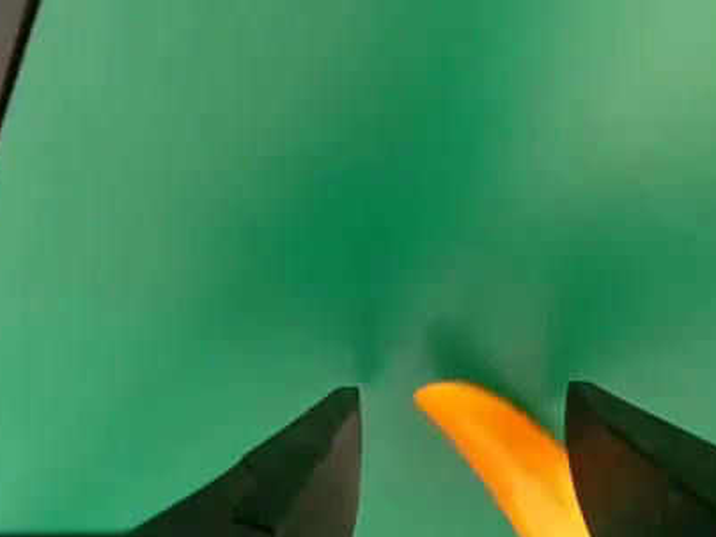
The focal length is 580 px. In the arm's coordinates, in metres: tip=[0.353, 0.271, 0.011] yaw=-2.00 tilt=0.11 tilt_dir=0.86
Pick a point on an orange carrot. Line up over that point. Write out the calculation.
Orange carrot: pixel (514, 479)
Spot straight below the gripper: (452, 409)
Offset right in the image ≈ 0.012 m
Offset up in the image ≈ -0.012 m
Image right, in the arm's axes = (cos(yaw), sin(yaw)) = (cos(-2.00), sin(-2.00)) = (-0.416, -0.909)
Image up, in the arm's axes = (-sin(yaw), cos(yaw)) = (0.909, -0.416)
Move = offset right * image right + offset up * image up = 0.012 * (-0.416, -0.909) + (-0.012) * (0.909, -0.416) = (-0.016, -0.006) m
New position = tip + move = (0.353, 0.271) + (-0.016, -0.006) = (0.337, 0.265) m
Distance to move = sqrt((-0.016)^2 + (-0.006)^2) = 0.017 m
Lined up before moving (within 0.02 m)? 0.017 < 0.02, so yes
